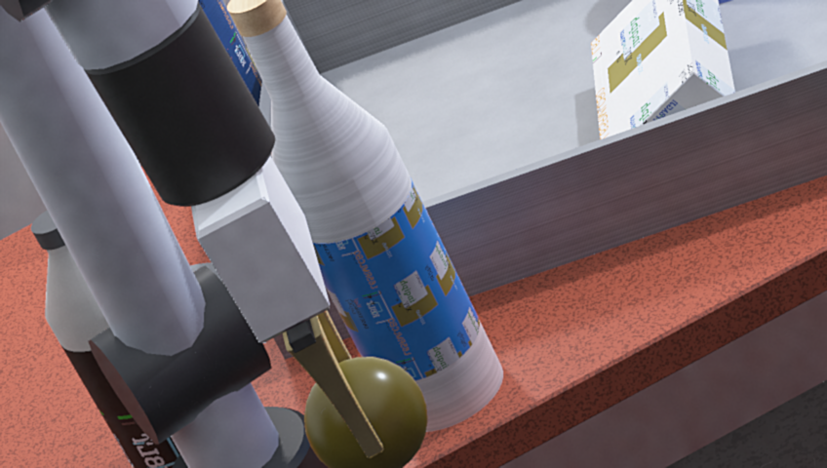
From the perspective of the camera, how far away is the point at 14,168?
2.257 metres

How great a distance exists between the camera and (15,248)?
6.904 feet

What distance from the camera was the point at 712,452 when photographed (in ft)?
8.396

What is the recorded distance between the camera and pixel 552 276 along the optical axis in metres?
1.756

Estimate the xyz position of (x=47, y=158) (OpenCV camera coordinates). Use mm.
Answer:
(-204, -42, 1491)

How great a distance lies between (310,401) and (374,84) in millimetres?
880

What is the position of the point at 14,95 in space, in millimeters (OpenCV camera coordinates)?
(-218, -76, 1462)

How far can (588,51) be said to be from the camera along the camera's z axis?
1.985 metres

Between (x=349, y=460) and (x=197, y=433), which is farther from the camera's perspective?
(x=197, y=433)

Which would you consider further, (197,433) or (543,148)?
(543,148)

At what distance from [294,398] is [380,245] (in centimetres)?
20.3

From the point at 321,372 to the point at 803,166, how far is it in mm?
634

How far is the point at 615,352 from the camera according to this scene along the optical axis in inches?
65.19

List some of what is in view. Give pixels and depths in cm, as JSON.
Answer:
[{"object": "bottle", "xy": [370, 227], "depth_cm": 158.8}]

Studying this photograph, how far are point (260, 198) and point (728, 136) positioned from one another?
64.0 cm

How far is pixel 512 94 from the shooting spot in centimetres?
197.7

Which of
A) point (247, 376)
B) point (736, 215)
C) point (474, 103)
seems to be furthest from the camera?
point (474, 103)

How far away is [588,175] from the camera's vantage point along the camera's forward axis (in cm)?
172.6
